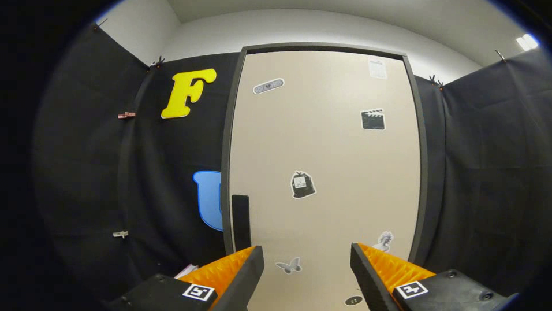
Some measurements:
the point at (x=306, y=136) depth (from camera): 30.2 cm
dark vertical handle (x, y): (x=241, y=221)
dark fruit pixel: not in the image
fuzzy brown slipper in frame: false
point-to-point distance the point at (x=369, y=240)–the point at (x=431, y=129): 88.6 cm
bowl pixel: not visible
